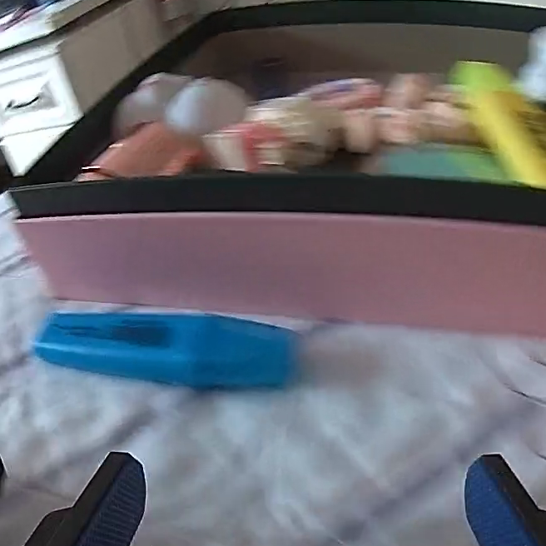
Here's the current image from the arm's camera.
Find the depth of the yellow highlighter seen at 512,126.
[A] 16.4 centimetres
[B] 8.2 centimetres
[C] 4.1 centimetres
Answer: A
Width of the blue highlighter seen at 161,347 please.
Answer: 2.4 centimetres
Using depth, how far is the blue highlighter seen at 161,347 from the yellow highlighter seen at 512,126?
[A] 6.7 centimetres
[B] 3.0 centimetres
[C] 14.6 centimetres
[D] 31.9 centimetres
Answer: C
